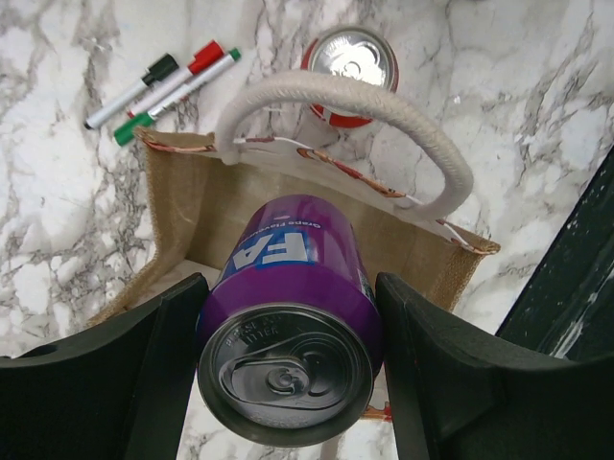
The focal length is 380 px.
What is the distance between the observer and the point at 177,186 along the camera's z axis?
0.256m

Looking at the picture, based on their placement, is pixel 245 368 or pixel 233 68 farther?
pixel 233 68

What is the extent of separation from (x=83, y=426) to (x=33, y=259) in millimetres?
397

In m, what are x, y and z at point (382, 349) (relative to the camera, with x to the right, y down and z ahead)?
(0.023, 0.037, 0.122)

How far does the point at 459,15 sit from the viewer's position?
12.96 inches

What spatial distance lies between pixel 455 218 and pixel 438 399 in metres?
0.314

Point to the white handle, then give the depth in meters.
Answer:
[336,92], 0.114 meters

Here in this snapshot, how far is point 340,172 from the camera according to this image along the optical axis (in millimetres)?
222

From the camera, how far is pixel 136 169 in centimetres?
36.1

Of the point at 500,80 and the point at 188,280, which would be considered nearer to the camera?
the point at 188,280

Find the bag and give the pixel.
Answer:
[197,206]

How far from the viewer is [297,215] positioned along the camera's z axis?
15.0 cm

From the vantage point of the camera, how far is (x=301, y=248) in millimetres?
122

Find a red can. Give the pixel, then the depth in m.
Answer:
(349, 62), 0.232 m

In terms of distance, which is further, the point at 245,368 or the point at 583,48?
the point at 583,48

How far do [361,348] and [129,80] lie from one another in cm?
34.8

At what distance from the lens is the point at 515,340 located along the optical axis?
1.272ft

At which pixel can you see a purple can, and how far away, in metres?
(288, 316), 0.102 metres

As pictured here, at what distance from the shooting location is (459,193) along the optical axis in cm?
15.0

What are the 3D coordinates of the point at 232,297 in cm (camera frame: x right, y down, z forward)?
(-2.3, 1.8, 11.0)

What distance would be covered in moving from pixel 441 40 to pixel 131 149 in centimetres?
30.4
